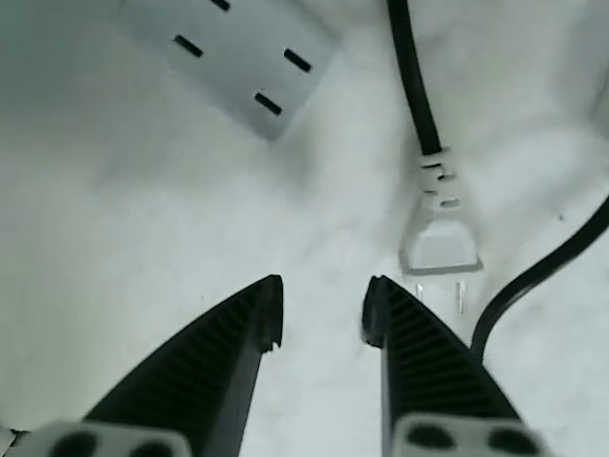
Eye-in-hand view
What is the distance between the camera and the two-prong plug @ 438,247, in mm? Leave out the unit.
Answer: 148
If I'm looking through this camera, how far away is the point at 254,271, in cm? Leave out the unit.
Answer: 15.7
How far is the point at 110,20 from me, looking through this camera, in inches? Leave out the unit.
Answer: 4.8
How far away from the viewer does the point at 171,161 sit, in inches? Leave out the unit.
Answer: 5.5
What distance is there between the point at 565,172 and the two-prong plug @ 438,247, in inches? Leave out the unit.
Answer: 1.6
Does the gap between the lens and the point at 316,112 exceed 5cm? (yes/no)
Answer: Yes
